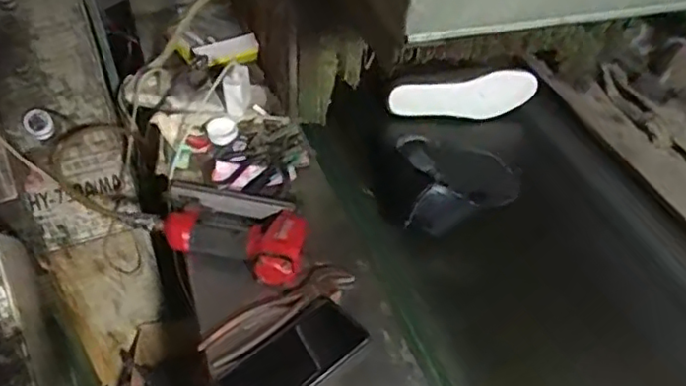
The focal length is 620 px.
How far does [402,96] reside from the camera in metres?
1.054

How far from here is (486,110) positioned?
1108 mm

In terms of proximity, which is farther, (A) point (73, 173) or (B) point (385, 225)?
(A) point (73, 173)

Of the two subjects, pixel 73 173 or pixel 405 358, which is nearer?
pixel 405 358

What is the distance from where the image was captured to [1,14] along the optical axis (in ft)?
4.010

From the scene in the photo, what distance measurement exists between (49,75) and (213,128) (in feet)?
1.398

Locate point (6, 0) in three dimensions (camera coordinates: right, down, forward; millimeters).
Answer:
(-648, -371, 1187)

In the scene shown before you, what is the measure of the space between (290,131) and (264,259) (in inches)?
12.01

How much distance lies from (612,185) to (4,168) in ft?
3.300

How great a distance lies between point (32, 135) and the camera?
1.115 meters

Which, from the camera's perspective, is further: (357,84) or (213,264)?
(357,84)

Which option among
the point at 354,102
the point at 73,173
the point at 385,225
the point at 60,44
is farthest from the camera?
the point at 60,44

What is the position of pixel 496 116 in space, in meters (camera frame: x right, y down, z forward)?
(0.278, -0.138, 1.118)

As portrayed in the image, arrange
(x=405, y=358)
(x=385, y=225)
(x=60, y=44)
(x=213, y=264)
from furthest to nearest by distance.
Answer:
(x=60, y=44) → (x=385, y=225) → (x=213, y=264) → (x=405, y=358)

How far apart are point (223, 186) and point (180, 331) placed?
49.3 centimetres

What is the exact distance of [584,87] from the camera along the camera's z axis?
3.629 ft

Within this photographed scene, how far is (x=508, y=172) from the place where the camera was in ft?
3.163

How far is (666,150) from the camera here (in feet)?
3.249

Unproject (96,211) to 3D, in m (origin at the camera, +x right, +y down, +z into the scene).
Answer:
(-0.435, 0.032, 1.087)

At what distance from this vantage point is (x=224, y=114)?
0.960 m

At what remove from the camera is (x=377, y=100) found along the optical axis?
3.395ft

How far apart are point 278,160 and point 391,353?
14.45 inches

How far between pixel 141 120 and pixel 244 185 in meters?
0.293
